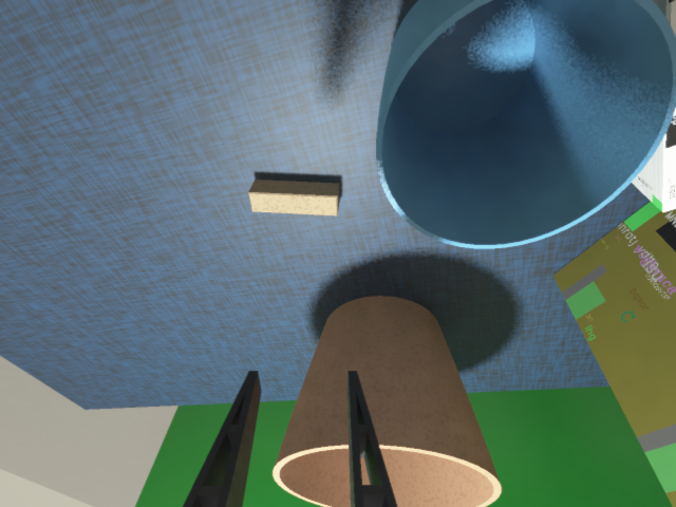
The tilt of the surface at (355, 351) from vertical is 10 degrees.
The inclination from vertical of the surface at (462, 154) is 4 degrees.
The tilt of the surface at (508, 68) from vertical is 90 degrees.
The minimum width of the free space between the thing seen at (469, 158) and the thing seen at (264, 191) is 2.4 inches.
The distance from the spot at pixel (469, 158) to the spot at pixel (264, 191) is 5.0 inches.
